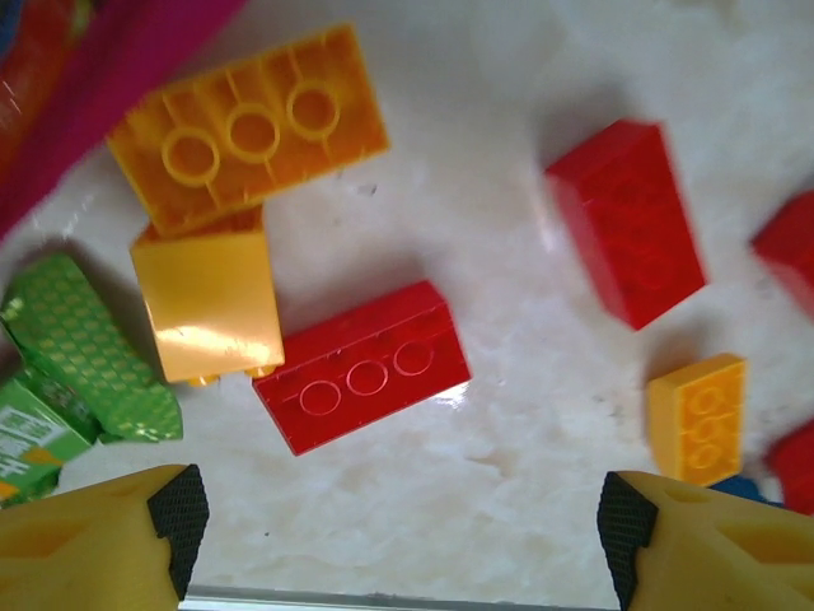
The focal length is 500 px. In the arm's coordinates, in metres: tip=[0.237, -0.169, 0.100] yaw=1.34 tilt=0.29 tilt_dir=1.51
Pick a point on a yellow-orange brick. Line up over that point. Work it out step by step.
Yellow-orange brick: at (207, 306)
Where the gripper would land: (340, 339)
Gap right in the image ≈ -0.034 m
Gap up in the image ≈ 0.019 m
Image right, in the arm's axes = (cos(yaw), sin(yaw)) = (cos(1.34), sin(1.34)) = (0.229, 0.973)
Image up, in the arm's axes = (-sin(yaw), cos(yaw)) = (-0.973, 0.229)
Move = gap right × image right + gap up × image up = -0.034 × (0.229, 0.973) + 0.019 × (-0.973, 0.229) = (-0.026, -0.029) m
New position = tip + move = (0.237, -0.169) + (-0.026, -0.029) = (0.211, -0.198) m
Length of the move = √((-0.026)² + (-0.029)²) = 0.039 m
Lined up before moving (within 0.02 m)? 0.039 ≥ 0.02, so no
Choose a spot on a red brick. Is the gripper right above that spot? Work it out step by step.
Red brick: at (363, 368)
Where the gripper would land: (340, 339)
Gap right in the image ≈ 0.007 m
Gap up in the image ≈ -0.011 m
Image right, in the arm's axes = (cos(yaw), sin(yaw)) = (cos(1.34), sin(1.34)) = (0.229, 0.973)
Image up, in the arm's axes = (-sin(yaw), cos(yaw)) = (-0.973, 0.229)
Move = gap right × image right + gap up × image up = 0.007 × (0.229, 0.973) + (-0.011) × (-0.973, 0.229) = (0.012, 0.004) m
New position = tip + move = (0.237, -0.169) + (0.012, 0.004) = (0.249, -0.165) m
Length of the move = √(0.012² + 0.004²) = 0.013 m
Lined up (within 0.02 m)? 0.013 < 0.02, so yes
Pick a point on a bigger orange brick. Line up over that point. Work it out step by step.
Bigger orange brick: at (248, 127)
Where the gripper would land: (340, 339)
Gap right in the image ≈ -0.020 m
Gap up in the image ≈ 0.061 m
Image right, in the arm's axes = (cos(yaw), sin(yaw)) = (cos(1.34), sin(1.34)) = (0.229, 0.973)
Image up, in the arm's axes = (-sin(yaw), cos(yaw)) = (-0.973, 0.229)
Move = gap right × image right + gap up × image up = -0.020 × (0.229, 0.973) + 0.061 × (-0.973, 0.229) = (-0.064, -0.005) m
New position = tip + move = (0.237, -0.169) + (-0.064, -0.005) = (0.173, -0.174) m
Length of the move = √((-0.064)² + (-0.005)²) = 0.064 m
Lined up before moving (within 0.02 m)? 0.064 ≥ 0.02, so no
